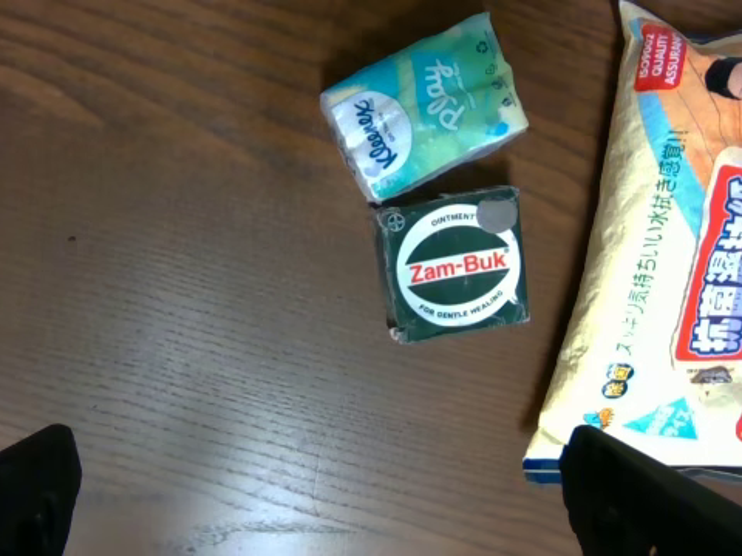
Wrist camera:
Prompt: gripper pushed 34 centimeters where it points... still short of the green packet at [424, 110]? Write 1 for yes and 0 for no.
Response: 0

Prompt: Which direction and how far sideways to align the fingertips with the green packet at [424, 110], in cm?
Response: Seen from the wrist camera, the green packet at [424, 110] is offset from the fingertips by 4.4 centimeters right.

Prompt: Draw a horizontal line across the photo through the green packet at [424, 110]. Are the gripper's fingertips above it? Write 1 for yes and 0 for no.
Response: 0.

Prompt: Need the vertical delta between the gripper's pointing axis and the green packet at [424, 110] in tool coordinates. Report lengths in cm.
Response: Aligning the fingers with the green packet at [424, 110], as seen in the wrist camera, takes a vertical move of 4.4 centimeters up.

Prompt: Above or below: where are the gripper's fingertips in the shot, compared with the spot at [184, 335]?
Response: The gripper's fingertips appear below the spot at [184, 335] in the shot.

